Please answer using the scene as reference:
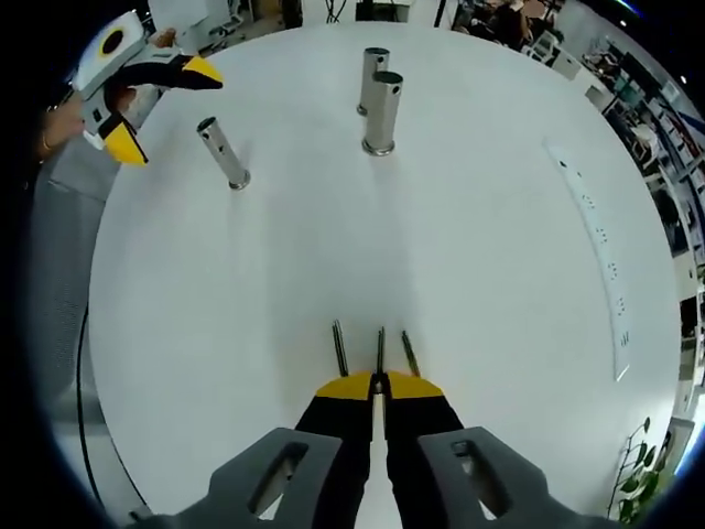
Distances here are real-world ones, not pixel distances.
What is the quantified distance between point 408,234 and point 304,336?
8.9 centimetres

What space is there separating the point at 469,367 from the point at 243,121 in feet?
0.920

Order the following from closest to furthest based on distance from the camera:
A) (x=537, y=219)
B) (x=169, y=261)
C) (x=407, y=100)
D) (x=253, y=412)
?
(x=253, y=412), (x=169, y=261), (x=537, y=219), (x=407, y=100)

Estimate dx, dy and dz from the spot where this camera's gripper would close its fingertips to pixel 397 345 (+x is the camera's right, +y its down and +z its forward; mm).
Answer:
(13, -18, 2)

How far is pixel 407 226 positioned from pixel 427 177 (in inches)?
1.80

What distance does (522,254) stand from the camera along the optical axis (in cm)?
14.8

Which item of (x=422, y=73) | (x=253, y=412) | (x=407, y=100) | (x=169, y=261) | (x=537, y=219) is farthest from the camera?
(x=422, y=73)

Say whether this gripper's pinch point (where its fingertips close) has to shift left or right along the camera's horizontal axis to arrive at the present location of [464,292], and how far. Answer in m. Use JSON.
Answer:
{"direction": "right", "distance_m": 0.057}

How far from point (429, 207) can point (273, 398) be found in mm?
158

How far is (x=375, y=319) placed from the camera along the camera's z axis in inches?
5.15

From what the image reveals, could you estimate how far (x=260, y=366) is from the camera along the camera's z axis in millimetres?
119

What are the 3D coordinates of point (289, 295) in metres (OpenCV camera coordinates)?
(-0.046, 0.016, 0.132)

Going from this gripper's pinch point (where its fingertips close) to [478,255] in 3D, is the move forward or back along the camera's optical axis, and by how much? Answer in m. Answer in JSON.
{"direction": "forward", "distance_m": 0.020}

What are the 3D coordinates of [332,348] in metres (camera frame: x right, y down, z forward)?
(-0.020, 0.045, 0.125)

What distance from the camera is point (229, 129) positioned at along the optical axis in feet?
0.557

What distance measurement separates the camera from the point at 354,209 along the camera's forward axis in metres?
0.149

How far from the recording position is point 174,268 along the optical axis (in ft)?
0.430

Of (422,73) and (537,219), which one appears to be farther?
(422,73)

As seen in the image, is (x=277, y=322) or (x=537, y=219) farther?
(x=537, y=219)

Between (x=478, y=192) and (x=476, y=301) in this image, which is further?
(x=478, y=192)

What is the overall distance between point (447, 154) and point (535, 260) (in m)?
0.111

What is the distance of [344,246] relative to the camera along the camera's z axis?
142 millimetres

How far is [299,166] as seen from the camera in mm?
157

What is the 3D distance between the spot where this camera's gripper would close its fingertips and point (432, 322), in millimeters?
46

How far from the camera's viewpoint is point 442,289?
0.137 m

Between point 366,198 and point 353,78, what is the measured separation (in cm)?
17.3

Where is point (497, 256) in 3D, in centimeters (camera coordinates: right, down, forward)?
(9.1, -0.9, 14.6)
